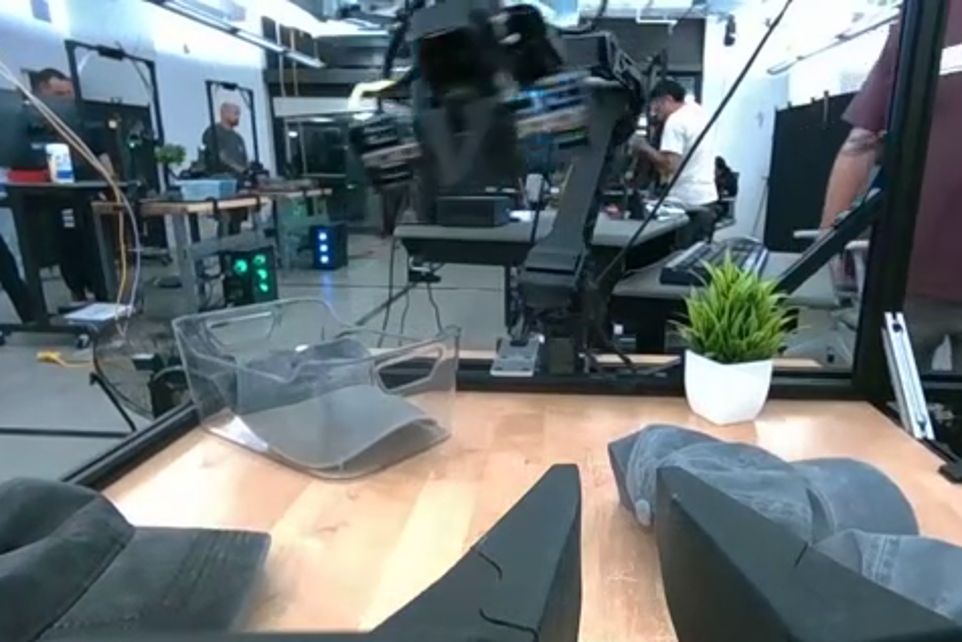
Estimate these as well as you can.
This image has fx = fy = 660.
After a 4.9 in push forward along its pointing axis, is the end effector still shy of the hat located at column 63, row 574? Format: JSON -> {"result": true}
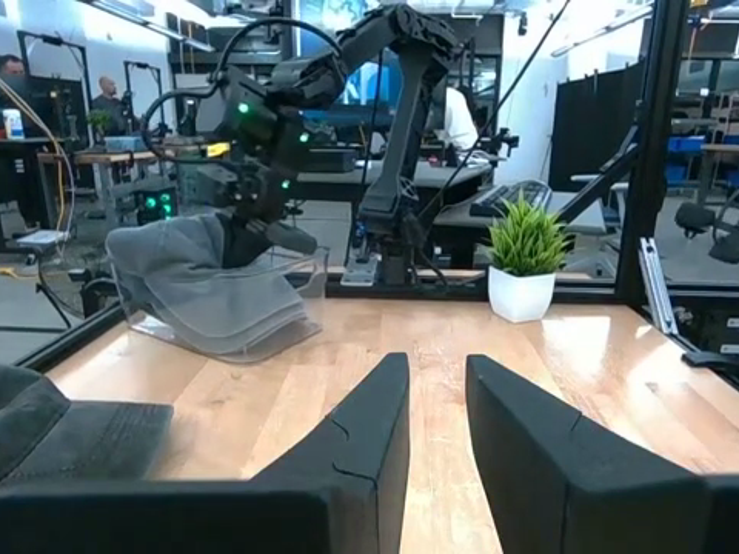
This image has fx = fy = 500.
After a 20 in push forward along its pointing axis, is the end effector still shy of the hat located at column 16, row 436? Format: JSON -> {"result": false}
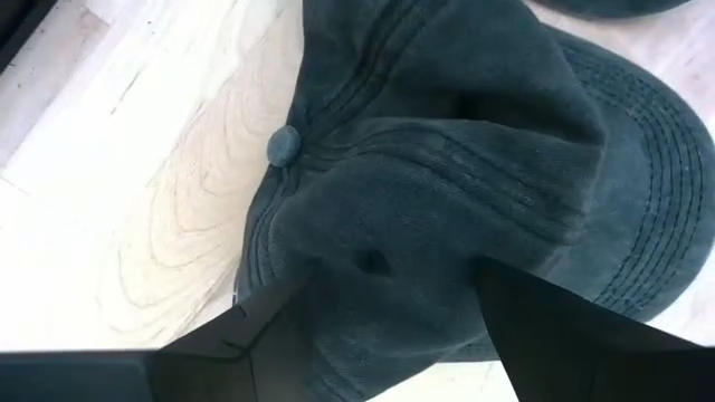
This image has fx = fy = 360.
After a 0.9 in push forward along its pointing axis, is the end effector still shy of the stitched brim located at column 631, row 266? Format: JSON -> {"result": true}
